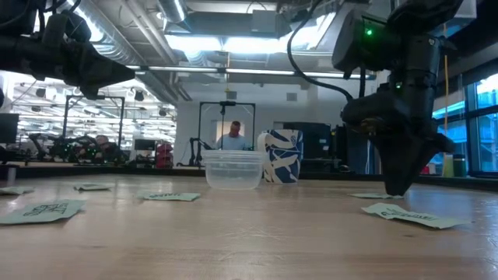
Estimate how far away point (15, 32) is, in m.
0.40
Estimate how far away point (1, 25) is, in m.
0.38
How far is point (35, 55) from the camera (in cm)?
37.5
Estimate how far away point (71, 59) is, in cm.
38.3
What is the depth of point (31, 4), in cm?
39.5
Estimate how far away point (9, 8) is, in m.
0.37
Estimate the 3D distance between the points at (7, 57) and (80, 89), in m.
0.11
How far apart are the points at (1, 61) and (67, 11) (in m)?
0.12
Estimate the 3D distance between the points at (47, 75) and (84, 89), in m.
0.08
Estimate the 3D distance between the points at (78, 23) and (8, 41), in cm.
9.7
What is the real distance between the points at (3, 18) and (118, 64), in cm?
16.0
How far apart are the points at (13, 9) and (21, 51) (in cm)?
6.6
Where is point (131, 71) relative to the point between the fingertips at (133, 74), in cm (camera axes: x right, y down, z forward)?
-0.1, -0.2, -0.7
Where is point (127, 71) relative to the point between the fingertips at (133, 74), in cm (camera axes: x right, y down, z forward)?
-0.6, -0.1, -1.1
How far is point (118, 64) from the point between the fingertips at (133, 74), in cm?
2.6
